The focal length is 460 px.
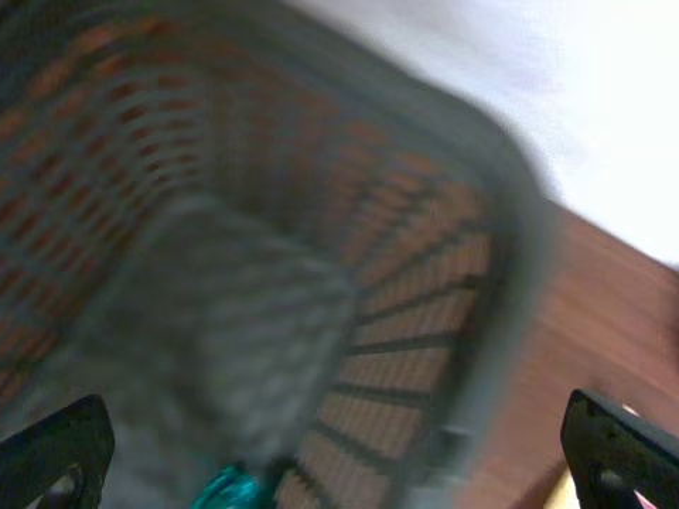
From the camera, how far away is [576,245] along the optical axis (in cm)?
56.1

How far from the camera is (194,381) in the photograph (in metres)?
0.416

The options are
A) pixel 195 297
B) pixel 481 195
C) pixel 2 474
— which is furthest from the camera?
pixel 195 297

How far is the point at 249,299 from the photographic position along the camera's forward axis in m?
0.447

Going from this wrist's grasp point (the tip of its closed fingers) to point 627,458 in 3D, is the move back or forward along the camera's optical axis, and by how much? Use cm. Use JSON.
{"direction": "back", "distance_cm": 2.1}

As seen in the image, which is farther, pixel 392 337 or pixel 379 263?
pixel 379 263

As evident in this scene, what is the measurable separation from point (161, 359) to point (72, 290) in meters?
0.096

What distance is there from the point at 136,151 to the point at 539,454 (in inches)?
19.28

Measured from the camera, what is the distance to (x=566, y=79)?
16.84 inches

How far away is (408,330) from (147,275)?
25.9cm

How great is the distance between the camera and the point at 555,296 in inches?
21.11

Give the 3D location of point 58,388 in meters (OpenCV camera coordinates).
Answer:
(-0.243, 0.116, 0.393)

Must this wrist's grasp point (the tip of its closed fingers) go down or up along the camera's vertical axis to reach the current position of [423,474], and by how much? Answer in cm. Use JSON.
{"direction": "down", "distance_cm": 6.2}

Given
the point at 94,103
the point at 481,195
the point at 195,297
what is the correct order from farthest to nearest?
1. the point at 195,297
2. the point at 94,103
3. the point at 481,195

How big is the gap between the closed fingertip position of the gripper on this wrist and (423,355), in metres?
0.187

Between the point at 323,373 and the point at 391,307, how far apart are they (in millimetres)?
106

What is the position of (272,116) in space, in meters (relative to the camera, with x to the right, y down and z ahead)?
(-0.046, -0.094, 0.315)

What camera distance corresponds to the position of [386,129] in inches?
10.60

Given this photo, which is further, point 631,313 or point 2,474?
point 631,313

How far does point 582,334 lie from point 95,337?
513 millimetres

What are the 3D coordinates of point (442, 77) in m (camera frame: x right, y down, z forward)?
(0.111, -0.193, 0.498)

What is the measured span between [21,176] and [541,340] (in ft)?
1.666

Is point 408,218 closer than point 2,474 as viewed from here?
No

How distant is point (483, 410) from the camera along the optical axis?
0.203 metres

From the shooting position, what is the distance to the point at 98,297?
416 millimetres

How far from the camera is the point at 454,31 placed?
0.442m

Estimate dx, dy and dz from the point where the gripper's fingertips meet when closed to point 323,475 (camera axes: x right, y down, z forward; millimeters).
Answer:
(-11, 122, 226)
